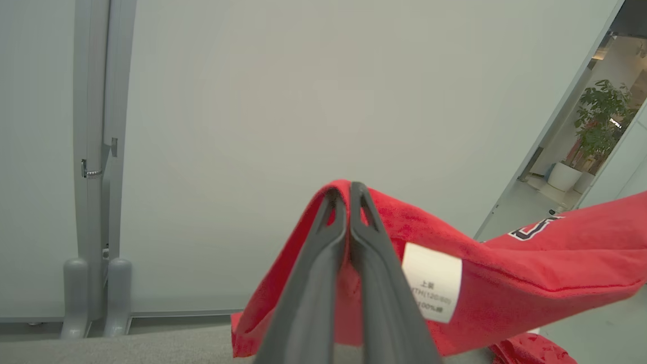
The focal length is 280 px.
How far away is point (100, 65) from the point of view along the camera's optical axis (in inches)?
15.02

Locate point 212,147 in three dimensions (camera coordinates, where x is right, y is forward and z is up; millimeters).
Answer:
(-194, 488, 61)

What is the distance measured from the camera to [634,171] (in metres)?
2.314

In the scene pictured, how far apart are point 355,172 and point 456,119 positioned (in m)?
0.259

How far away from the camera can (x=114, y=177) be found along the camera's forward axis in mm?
466

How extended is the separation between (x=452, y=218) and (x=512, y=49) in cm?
44.1

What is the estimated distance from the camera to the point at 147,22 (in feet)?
1.231

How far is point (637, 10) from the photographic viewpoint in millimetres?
2565

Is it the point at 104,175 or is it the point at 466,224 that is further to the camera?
the point at 466,224

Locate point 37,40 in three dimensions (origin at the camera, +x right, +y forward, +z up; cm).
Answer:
(-36.7, 34.1, 18.1)

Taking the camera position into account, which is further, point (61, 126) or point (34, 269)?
point (34, 269)

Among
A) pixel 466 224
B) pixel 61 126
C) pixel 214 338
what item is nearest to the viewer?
pixel 214 338

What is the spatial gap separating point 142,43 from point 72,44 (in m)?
0.082

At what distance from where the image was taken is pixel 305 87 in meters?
0.477

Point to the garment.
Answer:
(568, 264)

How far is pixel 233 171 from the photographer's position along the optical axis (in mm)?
519

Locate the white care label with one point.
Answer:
(432, 282)

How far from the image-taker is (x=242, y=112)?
472 mm

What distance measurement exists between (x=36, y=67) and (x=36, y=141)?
109 millimetres
